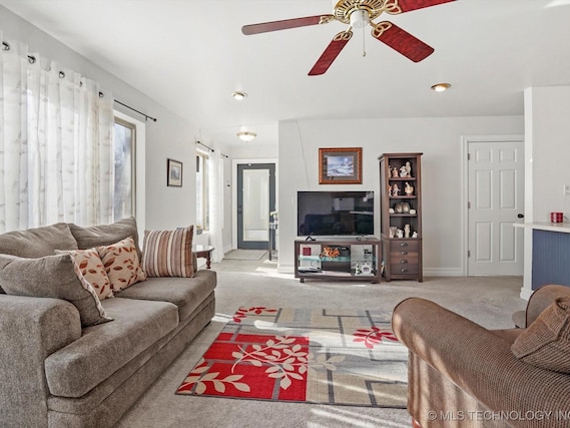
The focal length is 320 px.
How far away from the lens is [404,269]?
4.59 metres

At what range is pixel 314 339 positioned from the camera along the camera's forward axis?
2.62 m

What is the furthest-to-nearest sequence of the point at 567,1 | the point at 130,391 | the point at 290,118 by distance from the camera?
the point at 290,118, the point at 567,1, the point at 130,391

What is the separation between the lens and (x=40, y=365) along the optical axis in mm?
1383

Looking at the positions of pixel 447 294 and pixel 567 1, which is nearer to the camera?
pixel 567 1

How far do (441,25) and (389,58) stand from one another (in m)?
0.60

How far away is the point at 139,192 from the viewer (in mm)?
3918

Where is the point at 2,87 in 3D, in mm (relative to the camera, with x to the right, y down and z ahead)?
(-1808, -808, 2092)

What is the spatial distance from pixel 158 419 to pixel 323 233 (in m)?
3.50

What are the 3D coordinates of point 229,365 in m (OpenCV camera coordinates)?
(-0.37, 1.03, 2.20)

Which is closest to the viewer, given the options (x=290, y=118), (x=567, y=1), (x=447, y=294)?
(x=567, y=1)

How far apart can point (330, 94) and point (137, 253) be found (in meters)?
2.78

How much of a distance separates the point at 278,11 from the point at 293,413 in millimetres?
2455

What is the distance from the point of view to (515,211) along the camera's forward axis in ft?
15.9

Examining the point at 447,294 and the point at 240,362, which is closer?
the point at 240,362

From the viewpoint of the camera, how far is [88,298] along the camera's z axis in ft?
5.49

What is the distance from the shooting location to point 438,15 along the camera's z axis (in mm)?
2252

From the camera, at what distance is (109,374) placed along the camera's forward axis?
150 cm

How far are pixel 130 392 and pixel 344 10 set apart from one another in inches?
87.4

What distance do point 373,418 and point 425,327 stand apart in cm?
78

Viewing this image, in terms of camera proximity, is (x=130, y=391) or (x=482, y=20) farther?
(x=482, y=20)

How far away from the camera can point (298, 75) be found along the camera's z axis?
3.33 m

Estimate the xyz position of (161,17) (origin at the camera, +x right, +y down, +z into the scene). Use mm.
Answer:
(-862, -1375, 2277)
